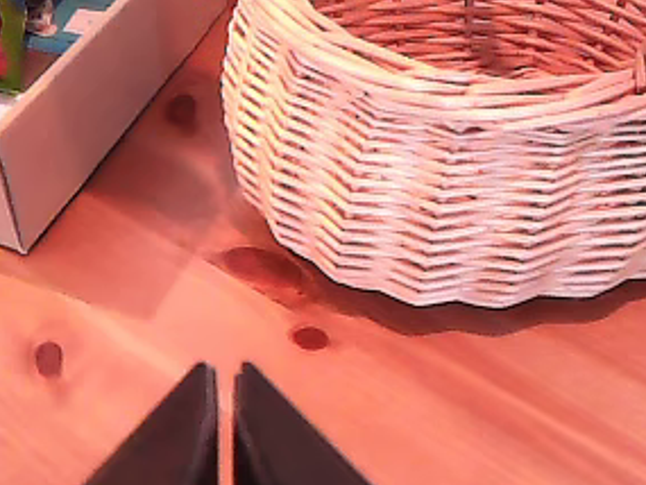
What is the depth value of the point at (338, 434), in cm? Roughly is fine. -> approximately 38 cm
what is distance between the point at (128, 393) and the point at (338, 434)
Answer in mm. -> approximately 80 mm
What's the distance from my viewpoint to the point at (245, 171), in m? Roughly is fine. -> approximately 0.40 m
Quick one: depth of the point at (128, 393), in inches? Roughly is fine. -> approximately 15 in
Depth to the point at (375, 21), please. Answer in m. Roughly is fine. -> approximately 0.48 m
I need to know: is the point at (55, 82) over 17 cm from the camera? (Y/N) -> Y
